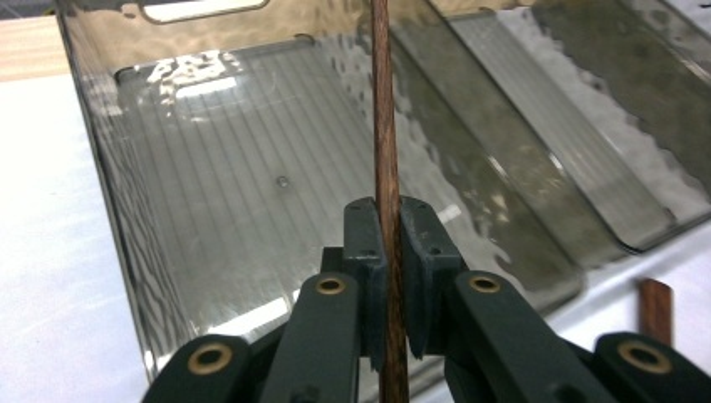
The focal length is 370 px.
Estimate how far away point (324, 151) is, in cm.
24.3
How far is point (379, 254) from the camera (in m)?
0.079
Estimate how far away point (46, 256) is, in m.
0.185
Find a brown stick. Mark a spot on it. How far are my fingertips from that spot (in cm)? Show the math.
Where the fingertips would meet: at (386, 225), depth ≈ 11.4 cm
Brown stick: at (654, 291), depth ≈ 22.3 cm
Forward = object depth - fingertip depth = 22.3 - 11.4 = 10.9 cm
Right of the fingertips ≈ 17.5 cm
Down from the fingertips ≈ 4.8 cm
Straight-line distance = √(forward² + right² + down²) = √(10.9² + 17.5² + 4.8²) = 21.2 cm
